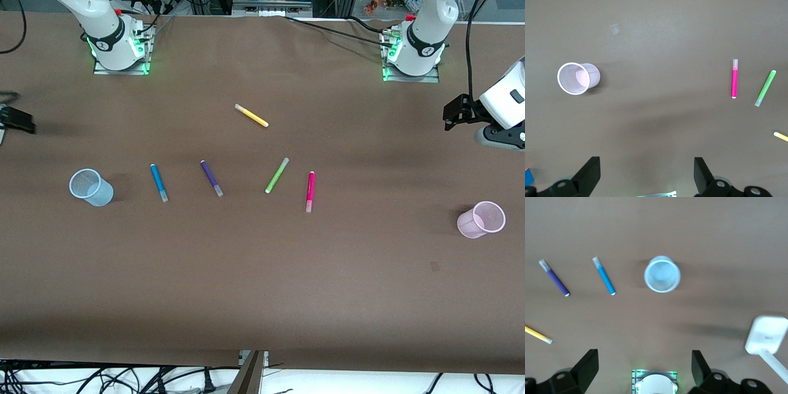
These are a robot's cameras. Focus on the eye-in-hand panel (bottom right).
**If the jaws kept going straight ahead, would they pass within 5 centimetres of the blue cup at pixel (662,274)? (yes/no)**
No.

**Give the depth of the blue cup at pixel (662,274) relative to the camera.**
50.7 centimetres.

